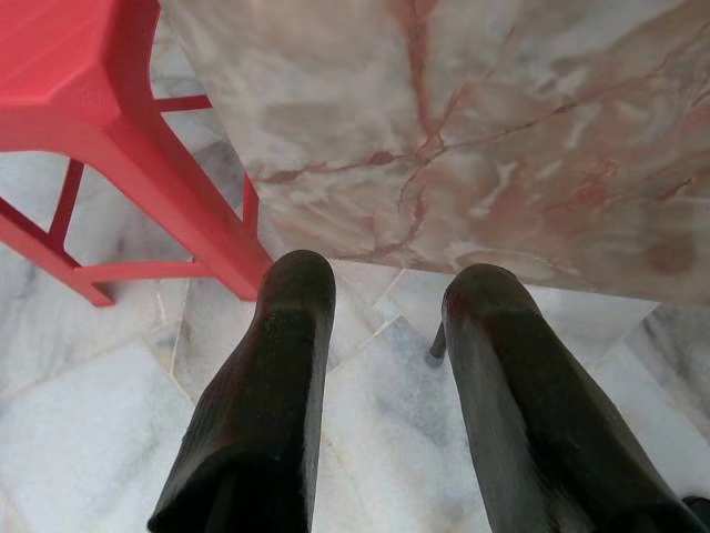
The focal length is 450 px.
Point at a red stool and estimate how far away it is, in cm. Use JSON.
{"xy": [78, 100], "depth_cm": 38.8}
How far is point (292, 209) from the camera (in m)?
0.432
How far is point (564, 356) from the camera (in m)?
0.069
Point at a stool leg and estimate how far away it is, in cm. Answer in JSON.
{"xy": [146, 161], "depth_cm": 46.0}
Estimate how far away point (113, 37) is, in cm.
41.0
